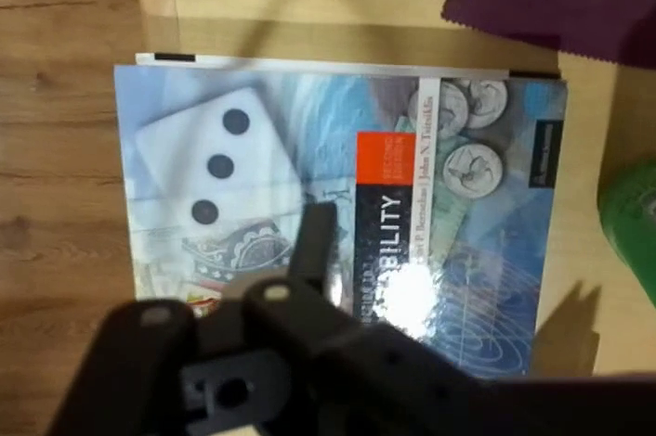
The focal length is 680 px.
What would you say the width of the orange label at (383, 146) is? Approximately 3.2 cm.
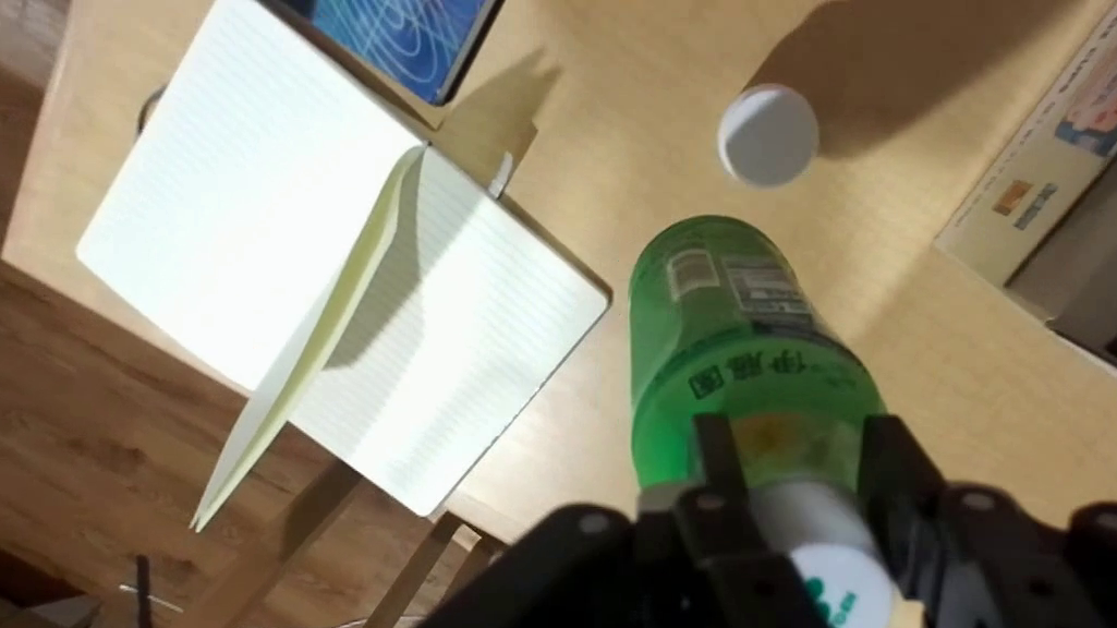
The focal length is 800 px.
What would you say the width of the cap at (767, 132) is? Approximately 4.7 cm.
